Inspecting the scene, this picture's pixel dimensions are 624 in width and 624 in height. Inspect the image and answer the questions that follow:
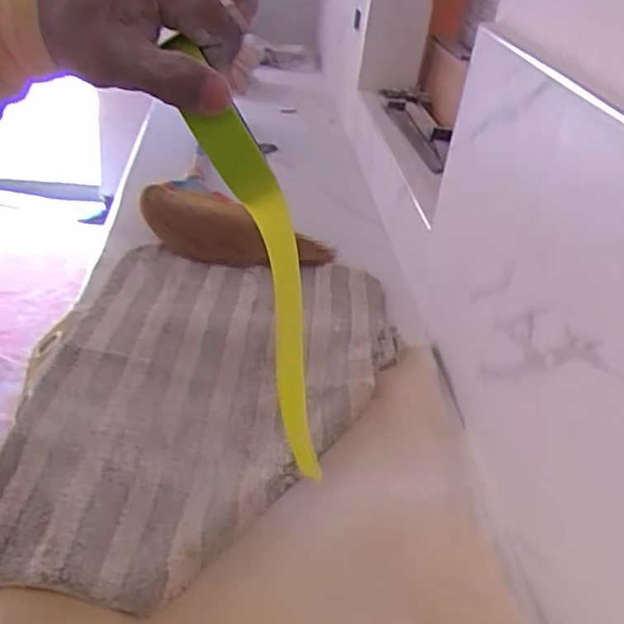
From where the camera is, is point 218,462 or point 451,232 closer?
point 218,462

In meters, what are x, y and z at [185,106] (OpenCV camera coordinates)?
(-0.063, -0.102, 0.327)

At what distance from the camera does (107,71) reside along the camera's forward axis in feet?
1.083

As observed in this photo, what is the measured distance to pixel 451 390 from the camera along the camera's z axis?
1063 millimetres

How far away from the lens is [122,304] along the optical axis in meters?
1.154

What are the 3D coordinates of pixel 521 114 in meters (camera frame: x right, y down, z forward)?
(0.290, -0.274, 0.911)

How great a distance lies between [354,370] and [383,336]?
0.348 ft

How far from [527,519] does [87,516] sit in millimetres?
522

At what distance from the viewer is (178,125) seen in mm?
1762

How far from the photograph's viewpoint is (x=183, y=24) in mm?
328

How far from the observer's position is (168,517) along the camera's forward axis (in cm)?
80.3

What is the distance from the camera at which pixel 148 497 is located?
2.683ft

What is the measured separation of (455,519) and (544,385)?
215 mm

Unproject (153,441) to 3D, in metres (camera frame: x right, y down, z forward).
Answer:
(-0.217, 0.178, 0.905)

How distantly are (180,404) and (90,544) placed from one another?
29.6 centimetres

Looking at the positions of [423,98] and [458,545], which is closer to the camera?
[458,545]

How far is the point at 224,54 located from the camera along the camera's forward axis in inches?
13.48

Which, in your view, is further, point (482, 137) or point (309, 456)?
point (482, 137)

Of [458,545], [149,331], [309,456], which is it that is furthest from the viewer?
[149,331]

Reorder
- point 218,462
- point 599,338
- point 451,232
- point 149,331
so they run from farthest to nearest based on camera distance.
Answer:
point 451,232, point 149,331, point 218,462, point 599,338

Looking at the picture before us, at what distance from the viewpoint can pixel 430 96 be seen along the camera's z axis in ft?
7.007

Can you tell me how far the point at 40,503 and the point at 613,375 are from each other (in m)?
0.644

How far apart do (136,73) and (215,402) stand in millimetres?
752
